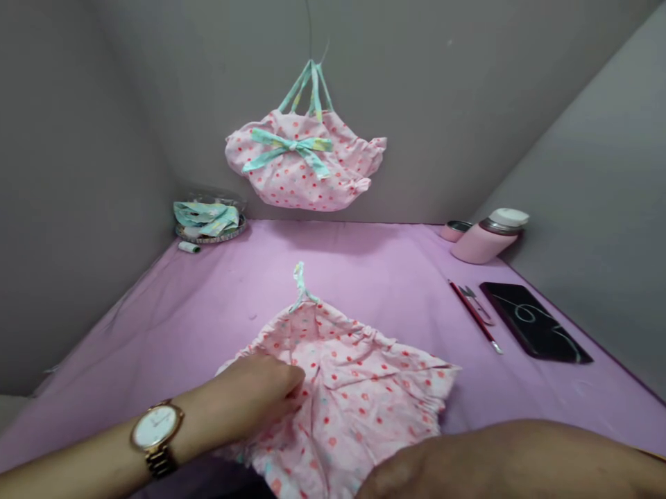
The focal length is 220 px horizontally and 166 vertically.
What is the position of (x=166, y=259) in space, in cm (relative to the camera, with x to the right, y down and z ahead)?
(-37.8, 2.9, 43.1)

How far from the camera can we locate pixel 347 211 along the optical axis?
65.0 cm

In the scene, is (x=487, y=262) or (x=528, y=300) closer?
(x=528, y=300)

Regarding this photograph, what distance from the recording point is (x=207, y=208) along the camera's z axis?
18.56 inches

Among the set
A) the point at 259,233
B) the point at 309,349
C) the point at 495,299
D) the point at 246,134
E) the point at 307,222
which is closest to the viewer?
the point at 309,349

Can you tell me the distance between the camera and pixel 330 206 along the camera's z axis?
1.415 feet

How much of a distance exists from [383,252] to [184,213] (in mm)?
499

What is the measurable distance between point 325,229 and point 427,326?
36.9 centimetres

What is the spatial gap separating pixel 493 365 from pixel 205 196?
717mm

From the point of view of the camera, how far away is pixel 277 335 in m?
0.289

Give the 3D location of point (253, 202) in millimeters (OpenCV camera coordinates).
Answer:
(-233, -184, 603)

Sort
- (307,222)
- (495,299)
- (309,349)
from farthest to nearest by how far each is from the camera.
(307,222)
(495,299)
(309,349)

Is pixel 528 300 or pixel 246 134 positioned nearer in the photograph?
pixel 246 134

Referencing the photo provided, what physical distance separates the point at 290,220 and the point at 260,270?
257 mm

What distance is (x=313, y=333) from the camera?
0.316m

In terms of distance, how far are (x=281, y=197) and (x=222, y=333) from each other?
33.4 cm

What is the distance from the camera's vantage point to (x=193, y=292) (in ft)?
1.204

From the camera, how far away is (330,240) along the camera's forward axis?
569mm

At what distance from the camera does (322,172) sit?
1.089 feet

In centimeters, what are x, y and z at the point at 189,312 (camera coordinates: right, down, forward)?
(-24.7, 14.7, 33.5)

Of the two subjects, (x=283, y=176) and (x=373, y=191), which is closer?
(x=283, y=176)

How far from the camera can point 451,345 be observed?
36.4cm

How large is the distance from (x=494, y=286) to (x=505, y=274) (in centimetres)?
7.0
